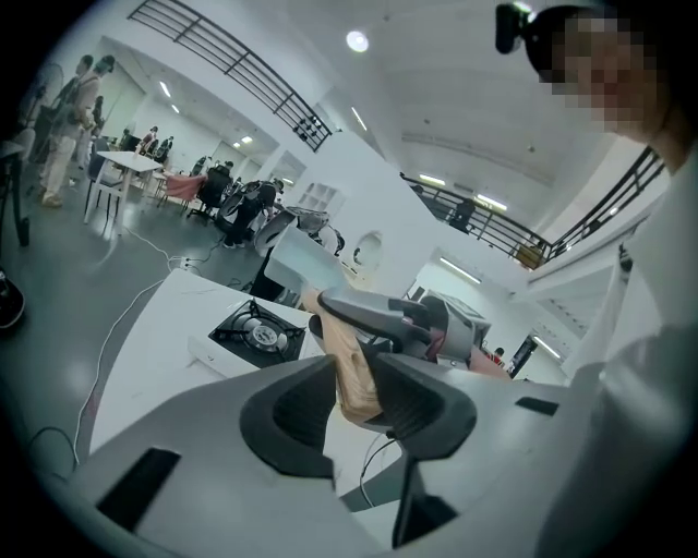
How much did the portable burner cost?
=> Can't tell from the photo
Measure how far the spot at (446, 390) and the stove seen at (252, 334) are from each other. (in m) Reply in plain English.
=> It comes to 0.4 metres.
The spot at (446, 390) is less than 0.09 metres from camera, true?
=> yes
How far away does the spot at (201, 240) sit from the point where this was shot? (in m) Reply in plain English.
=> Approximately 2.0 metres.
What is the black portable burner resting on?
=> The black burner is on a white table.
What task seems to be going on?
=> Gripping a wooden-handled tool
